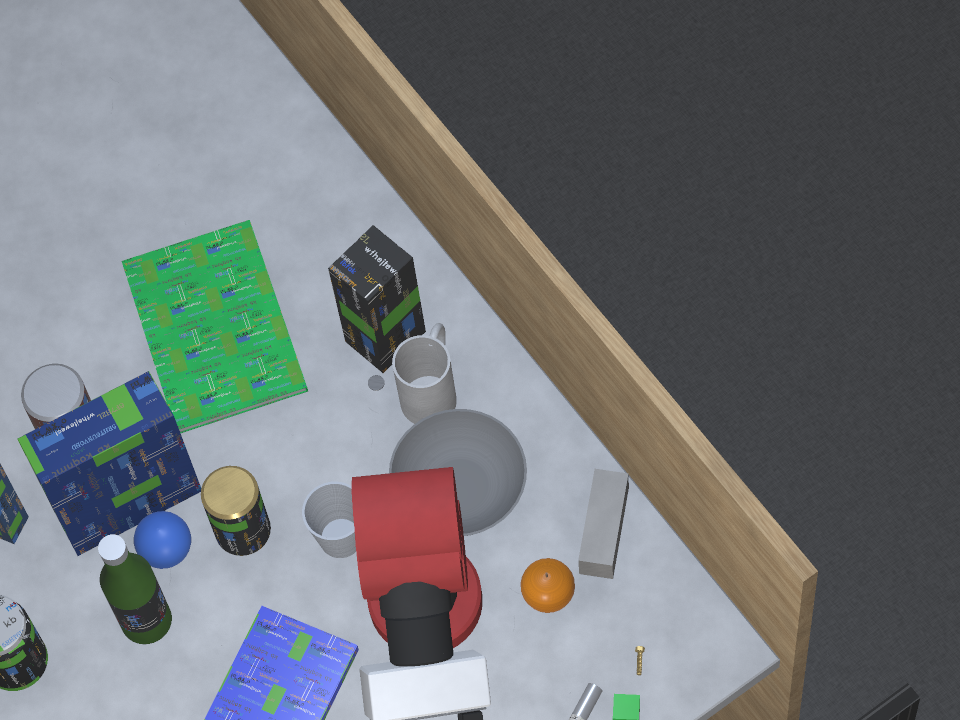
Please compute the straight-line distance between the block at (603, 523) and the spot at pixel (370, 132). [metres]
0.6 metres

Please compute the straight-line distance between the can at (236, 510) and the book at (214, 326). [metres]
0.3 metres

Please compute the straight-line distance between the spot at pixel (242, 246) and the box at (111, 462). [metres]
0.4 metres

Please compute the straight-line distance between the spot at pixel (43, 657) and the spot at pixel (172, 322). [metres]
0.4 metres

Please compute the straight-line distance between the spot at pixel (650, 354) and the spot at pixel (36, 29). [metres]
1.1 metres

